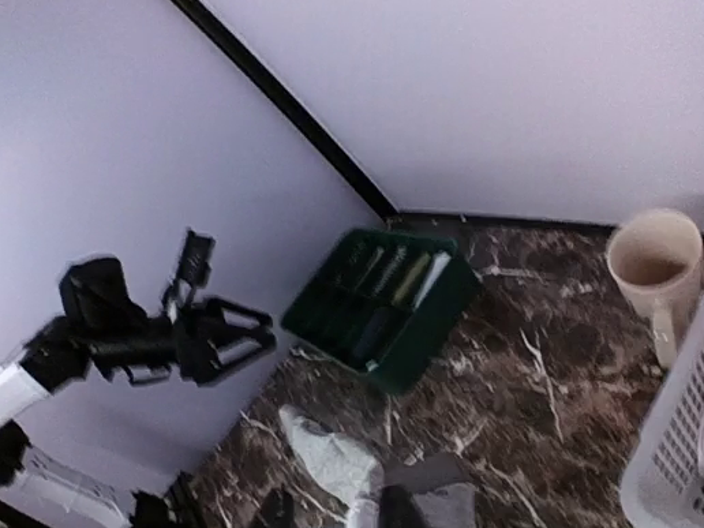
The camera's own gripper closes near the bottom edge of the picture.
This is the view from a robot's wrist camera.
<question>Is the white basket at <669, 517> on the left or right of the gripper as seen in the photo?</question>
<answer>Right.</answer>
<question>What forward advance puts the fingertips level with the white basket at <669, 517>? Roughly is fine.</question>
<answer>9 cm.</answer>
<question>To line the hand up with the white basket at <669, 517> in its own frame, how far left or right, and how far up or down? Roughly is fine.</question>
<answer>Right by 25 cm, down by 19 cm.</answer>
